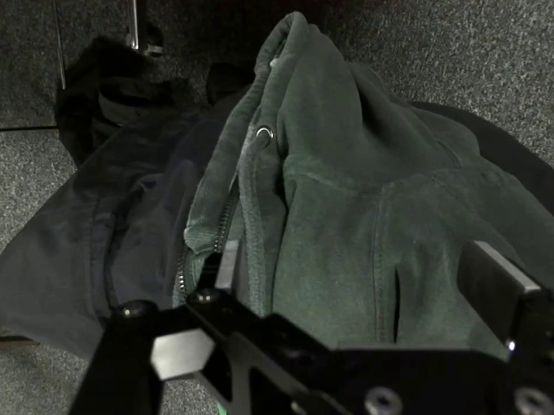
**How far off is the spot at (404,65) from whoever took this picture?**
It's roughly 86.7 cm from the lens.

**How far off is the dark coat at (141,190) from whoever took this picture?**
It's roughly 29.5 cm from the lens.

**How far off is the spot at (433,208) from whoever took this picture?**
It's roughly 21.9 cm from the lens.

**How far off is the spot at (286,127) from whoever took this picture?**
It's roughly 24.8 cm from the lens.

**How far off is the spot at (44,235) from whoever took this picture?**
It's roughly 27.3 cm from the lens.

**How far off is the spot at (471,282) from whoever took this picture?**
It's roughly 15.3 cm from the lens.

